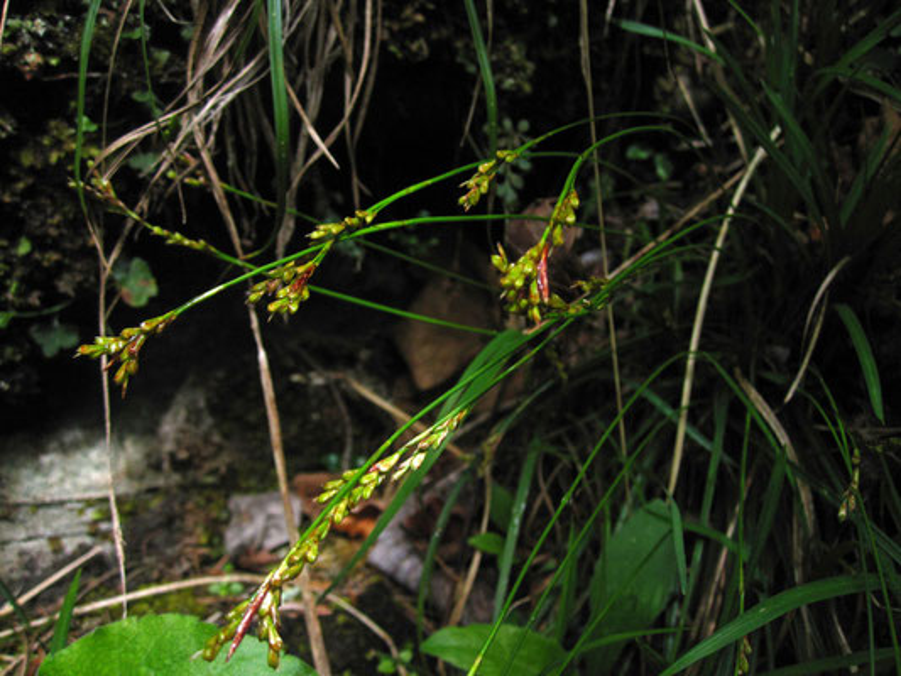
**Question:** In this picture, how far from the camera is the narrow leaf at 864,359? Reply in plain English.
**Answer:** The depth of the narrow leaf at 864,359 is 9.3 in.

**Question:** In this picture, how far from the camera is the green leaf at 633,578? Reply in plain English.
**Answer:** The depth of the green leaf at 633,578 is 9.4 in.

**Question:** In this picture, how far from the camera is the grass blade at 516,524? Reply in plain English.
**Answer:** The depth of the grass blade at 516,524 is 10.6 in.

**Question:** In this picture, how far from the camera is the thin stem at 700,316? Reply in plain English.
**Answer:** The depth of the thin stem at 700,316 is 10.7 in.

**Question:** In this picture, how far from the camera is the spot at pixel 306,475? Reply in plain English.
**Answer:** The depth of the spot at pixel 306,475 is 13.5 in.

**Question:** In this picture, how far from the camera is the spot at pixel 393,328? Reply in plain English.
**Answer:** The depth of the spot at pixel 393,328 is 14.9 in.

